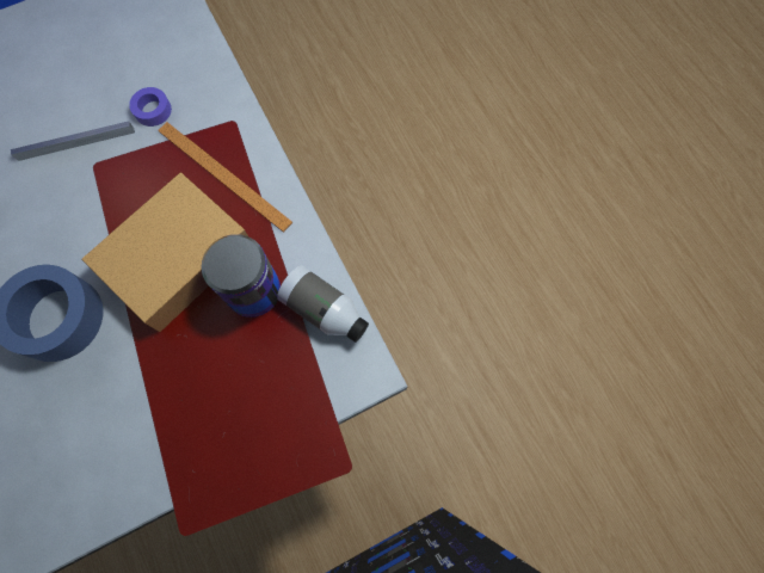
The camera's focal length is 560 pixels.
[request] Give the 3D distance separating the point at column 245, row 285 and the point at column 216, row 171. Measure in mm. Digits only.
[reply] 246
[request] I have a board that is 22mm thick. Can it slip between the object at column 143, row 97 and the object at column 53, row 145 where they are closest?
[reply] no
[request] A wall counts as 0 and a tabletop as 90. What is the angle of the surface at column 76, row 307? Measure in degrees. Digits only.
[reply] 89
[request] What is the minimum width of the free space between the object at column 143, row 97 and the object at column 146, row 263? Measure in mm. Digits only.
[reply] 124
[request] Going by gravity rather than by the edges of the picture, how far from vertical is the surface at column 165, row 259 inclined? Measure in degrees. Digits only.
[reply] 90
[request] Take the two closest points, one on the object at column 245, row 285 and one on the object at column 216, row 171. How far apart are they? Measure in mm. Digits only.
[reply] 55
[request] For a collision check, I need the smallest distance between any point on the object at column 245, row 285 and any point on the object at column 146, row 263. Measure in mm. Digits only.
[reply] 13
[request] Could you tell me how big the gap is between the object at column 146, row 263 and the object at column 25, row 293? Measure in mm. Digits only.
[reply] 20
